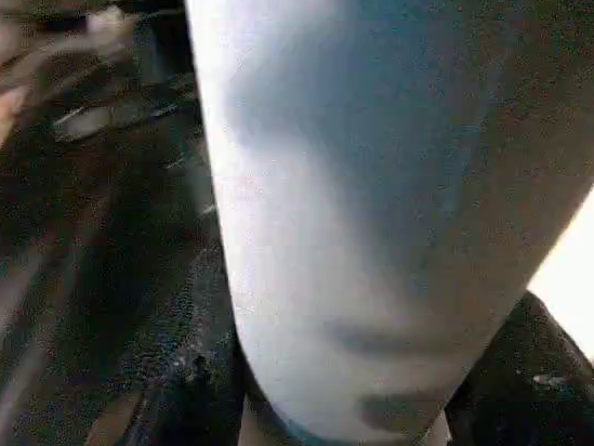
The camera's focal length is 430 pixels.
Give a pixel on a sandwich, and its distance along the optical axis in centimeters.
Sandwich not found.
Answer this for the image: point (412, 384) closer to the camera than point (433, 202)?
No.
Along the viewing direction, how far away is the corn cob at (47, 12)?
Not found.
